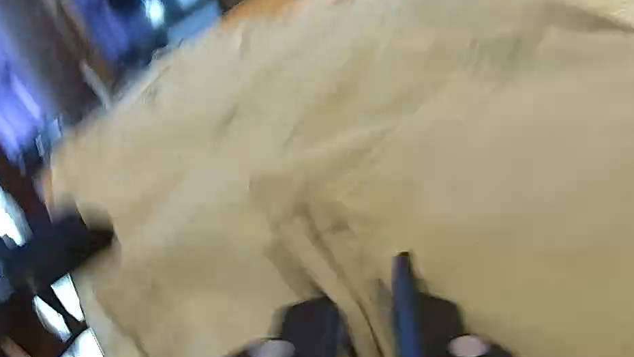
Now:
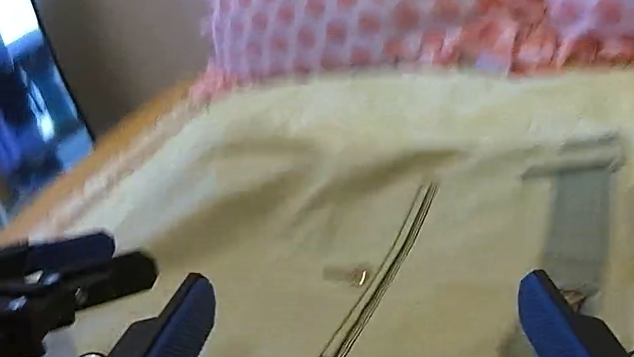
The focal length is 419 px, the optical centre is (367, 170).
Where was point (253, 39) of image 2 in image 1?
out of view
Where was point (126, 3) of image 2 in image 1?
out of view
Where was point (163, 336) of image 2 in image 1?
on the gripper
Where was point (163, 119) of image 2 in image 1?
out of view
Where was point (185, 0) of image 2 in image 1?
out of view
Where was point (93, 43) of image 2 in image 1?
out of view
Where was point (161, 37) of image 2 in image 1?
out of view
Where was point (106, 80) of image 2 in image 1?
out of view
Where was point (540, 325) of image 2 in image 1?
on the gripper
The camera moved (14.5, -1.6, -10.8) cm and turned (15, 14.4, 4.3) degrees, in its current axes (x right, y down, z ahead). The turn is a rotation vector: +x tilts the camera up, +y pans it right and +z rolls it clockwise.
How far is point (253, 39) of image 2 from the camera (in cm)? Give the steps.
Same point in image 1: out of view, so can't triangulate
Estimated depth ≈ 51.7 cm
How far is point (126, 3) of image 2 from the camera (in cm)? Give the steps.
Same point in image 1: out of view, so can't triangulate
Estimated depth ≈ 76.0 cm
